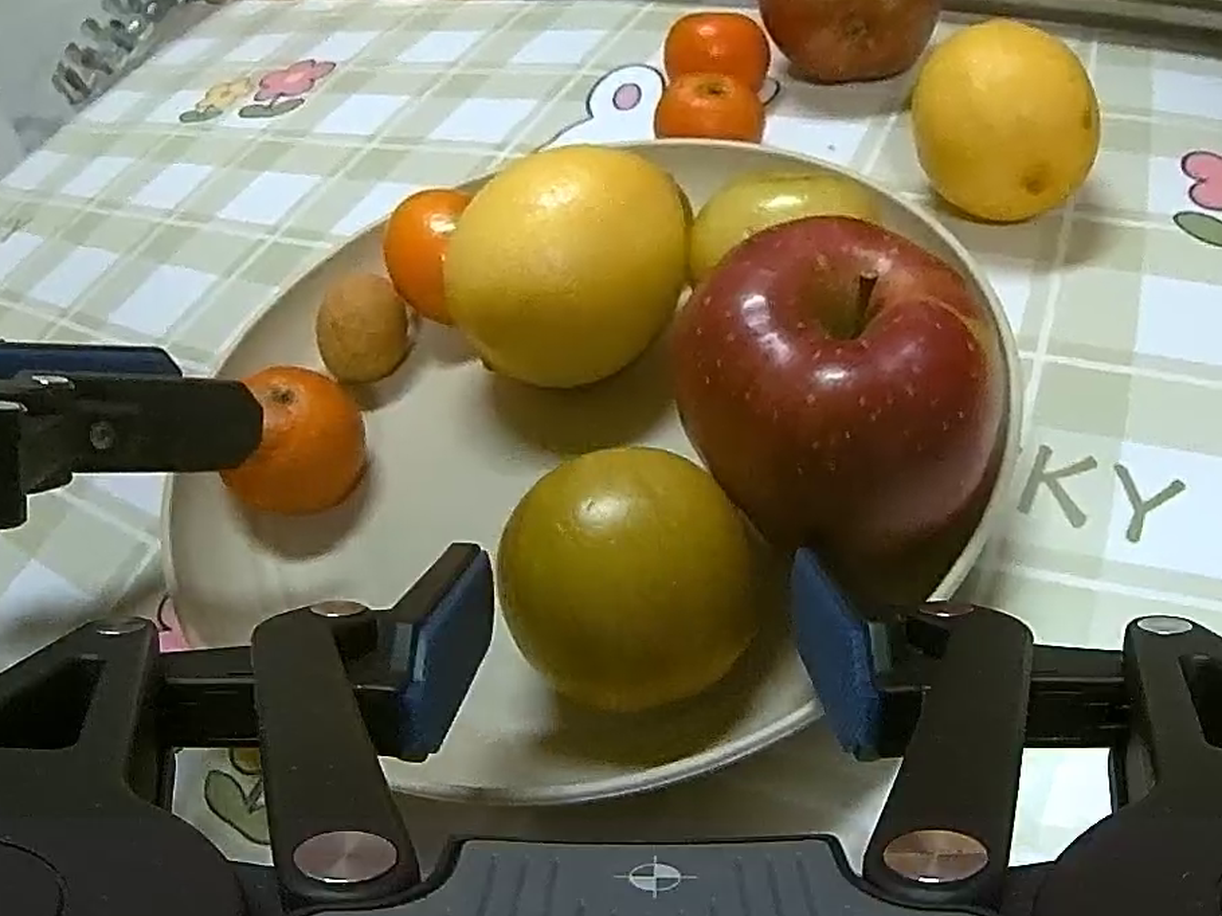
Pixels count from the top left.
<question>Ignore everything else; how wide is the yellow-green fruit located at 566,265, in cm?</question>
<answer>Somewhere near 5.6 centimetres.</answer>
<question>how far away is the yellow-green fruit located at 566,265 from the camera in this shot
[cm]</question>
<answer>Close to 22.2 centimetres.</answer>
